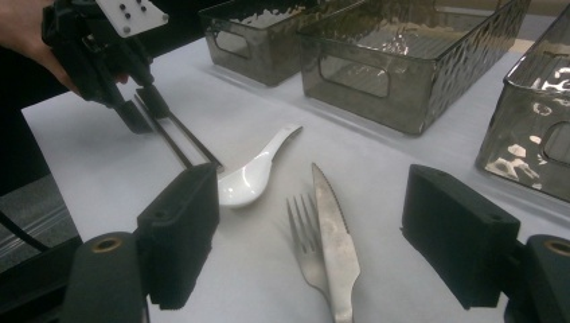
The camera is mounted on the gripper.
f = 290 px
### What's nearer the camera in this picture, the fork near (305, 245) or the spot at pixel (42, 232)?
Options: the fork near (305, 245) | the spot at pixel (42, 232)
the fork near (305, 245)

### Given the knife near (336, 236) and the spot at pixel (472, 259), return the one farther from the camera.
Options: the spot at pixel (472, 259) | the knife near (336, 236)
the knife near (336, 236)

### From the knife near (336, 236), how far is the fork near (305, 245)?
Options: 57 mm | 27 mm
27 mm

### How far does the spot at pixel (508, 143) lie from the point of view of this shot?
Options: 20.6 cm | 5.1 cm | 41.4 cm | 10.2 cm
20.6 cm

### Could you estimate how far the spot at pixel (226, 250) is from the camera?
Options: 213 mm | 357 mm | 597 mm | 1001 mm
213 mm

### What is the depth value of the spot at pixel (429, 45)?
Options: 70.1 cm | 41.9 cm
41.9 cm

